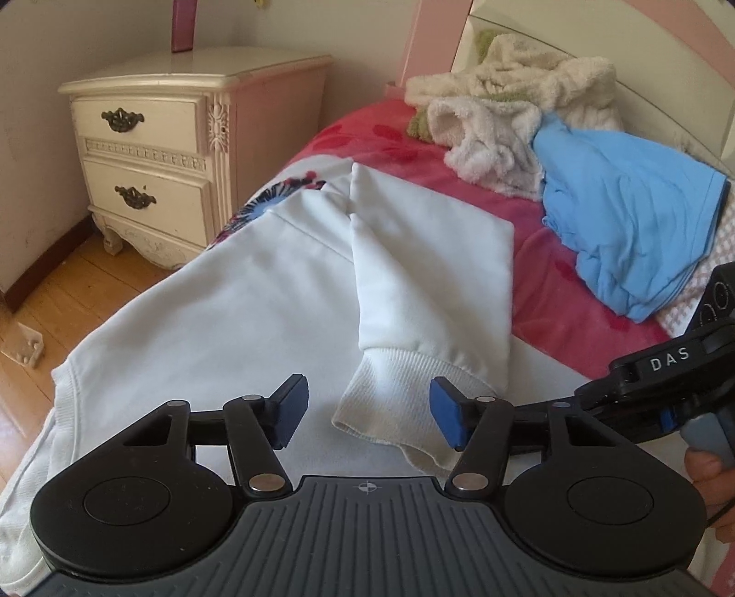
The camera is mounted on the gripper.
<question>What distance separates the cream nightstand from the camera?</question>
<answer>0.512 metres.</answer>
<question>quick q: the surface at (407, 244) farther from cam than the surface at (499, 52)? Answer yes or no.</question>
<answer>No.</answer>
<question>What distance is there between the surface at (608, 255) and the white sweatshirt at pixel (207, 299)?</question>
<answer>0.361 metres.</answer>
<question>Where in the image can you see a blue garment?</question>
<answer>(634, 221)</answer>
